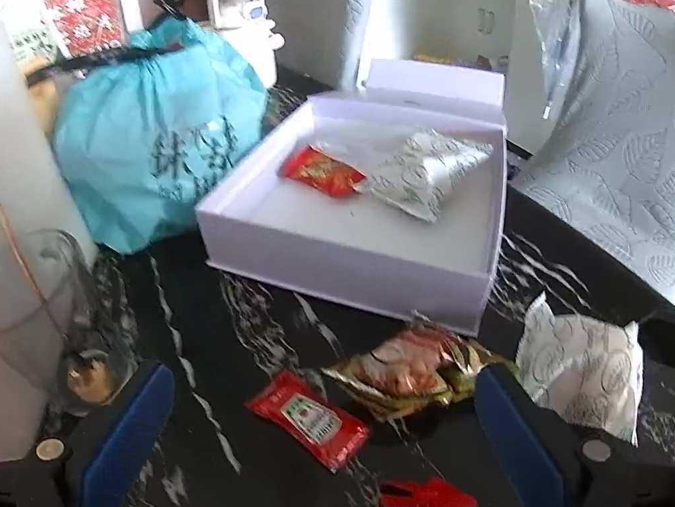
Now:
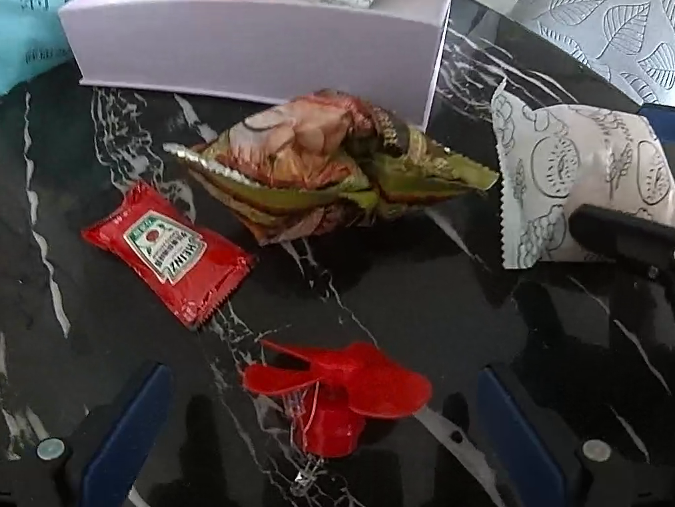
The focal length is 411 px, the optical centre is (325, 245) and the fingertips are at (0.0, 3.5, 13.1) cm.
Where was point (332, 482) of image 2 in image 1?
out of view
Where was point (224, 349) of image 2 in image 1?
[354, 483]
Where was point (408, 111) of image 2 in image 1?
[466, 321]
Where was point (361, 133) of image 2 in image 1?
[446, 364]
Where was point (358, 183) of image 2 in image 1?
[442, 388]
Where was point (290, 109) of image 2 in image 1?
[404, 349]
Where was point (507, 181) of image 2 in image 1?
[519, 368]
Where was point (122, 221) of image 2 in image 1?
[278, 400]
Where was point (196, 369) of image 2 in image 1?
[335, 494]
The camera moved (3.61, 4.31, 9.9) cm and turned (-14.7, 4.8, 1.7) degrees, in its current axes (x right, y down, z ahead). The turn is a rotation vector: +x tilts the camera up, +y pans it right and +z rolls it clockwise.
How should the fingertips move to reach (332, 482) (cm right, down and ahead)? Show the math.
Same point in image 1: out of view, so can't triangulate
Depth ≈ 11.2 cm
Right of the camera ≈ 0.2 cm
Down from the camera ≈ 7.4 cm
Offset = (right, down, depth) - fingertips = (0.2, 7.4, 11.2) - (0.0, 3.5, 13.1) = (0.2, 3.9, -1.9) cm
Between the fingers? no
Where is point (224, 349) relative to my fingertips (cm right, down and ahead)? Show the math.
Same point in image 1: (354, 483)
Lens distortion: too large to triangulate
Depth ≈ 13.7 cm
Right of the camera ≈ -3.5 cm
Down from the camera ≈ 3.6 cm
Offset = (right, down, depth) - fingertips = (-3.5, 3.6, 13.7) - (0.0, 3.5, 13.1) = (-3.5, 0.1, 0.6) cm
Between the fingers? maybe
